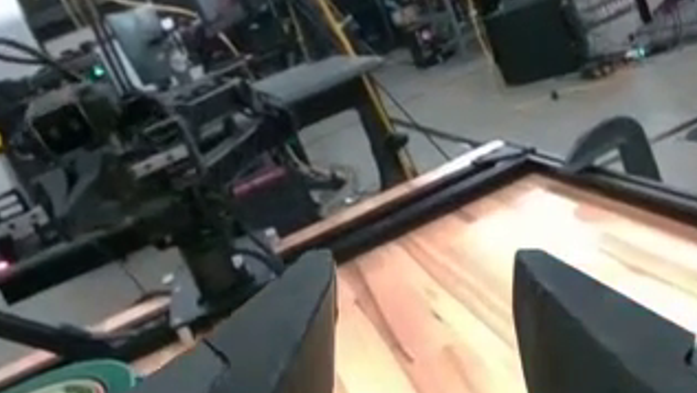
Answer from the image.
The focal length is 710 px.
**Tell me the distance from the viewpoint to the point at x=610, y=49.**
4239mm

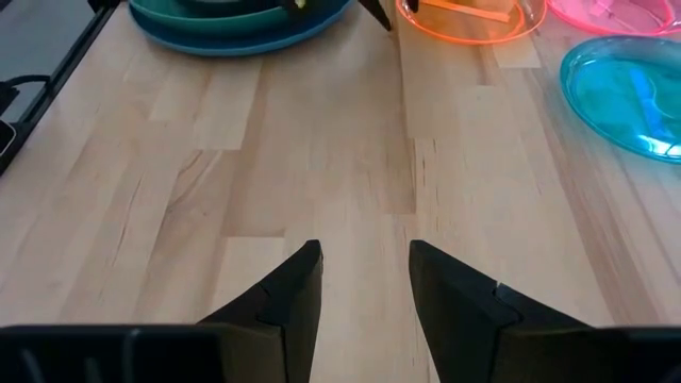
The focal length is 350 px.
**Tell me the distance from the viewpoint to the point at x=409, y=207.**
253mm

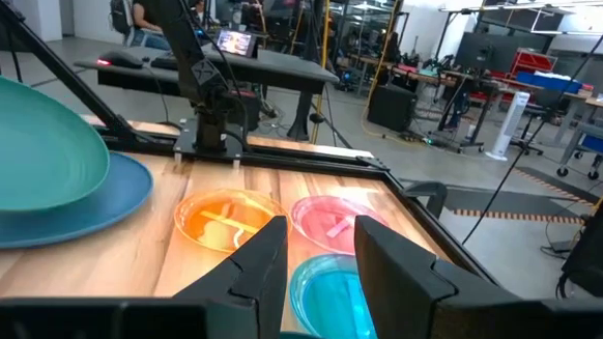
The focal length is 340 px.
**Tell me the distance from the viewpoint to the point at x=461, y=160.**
3815mm

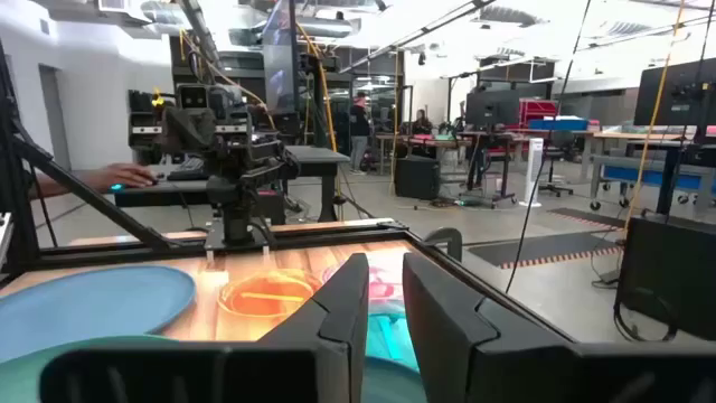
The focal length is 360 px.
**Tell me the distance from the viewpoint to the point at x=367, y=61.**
5253mm

